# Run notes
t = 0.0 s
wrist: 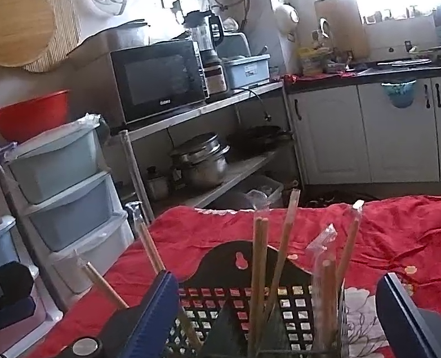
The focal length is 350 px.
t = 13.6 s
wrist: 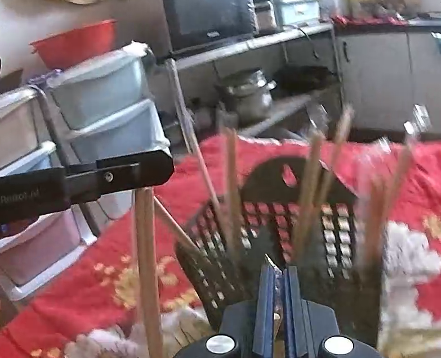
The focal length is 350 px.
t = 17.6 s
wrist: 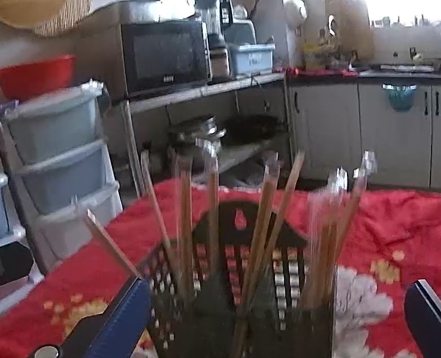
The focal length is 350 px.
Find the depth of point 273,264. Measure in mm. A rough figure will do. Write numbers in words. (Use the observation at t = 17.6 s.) three hundred four millimetres
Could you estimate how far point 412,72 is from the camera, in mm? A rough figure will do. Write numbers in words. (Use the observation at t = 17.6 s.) one thousand six hundred five millimetres
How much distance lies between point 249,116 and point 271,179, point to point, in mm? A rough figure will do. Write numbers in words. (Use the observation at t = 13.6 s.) one thousand one hundred eighty millimetres
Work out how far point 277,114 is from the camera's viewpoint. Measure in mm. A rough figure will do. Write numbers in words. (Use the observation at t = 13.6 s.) one thousand five hundred sixteen millimetres
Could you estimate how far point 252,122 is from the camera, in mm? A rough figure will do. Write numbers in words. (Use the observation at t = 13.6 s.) one thousand four hundred sixty-seven millimetres
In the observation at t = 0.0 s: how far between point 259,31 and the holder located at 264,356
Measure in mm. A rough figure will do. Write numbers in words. two thousand two hundred sixty millimetres
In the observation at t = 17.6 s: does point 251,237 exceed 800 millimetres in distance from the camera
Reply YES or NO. NO
